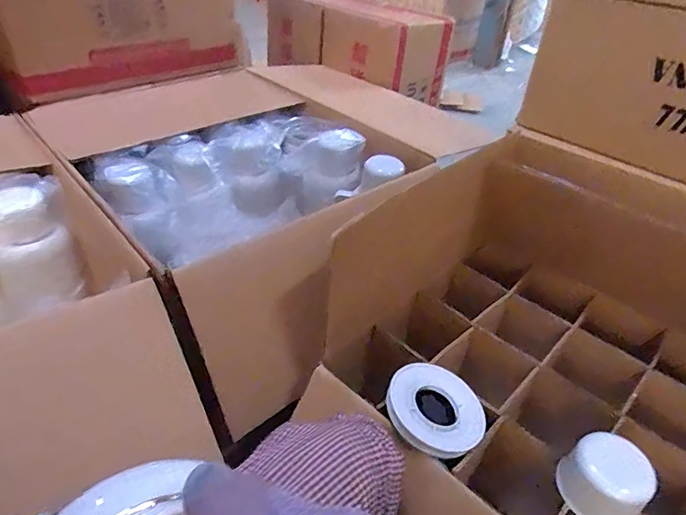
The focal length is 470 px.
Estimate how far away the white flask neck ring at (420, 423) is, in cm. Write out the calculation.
Endpoints: (386, 410), (484, 410)
True size ~ 12.5 cm
Size in pixels = 484 - 386 = 98 px
Depth = focal length * true size / size in pixels = 470 * 12.5 / 98 = 59.9 cm
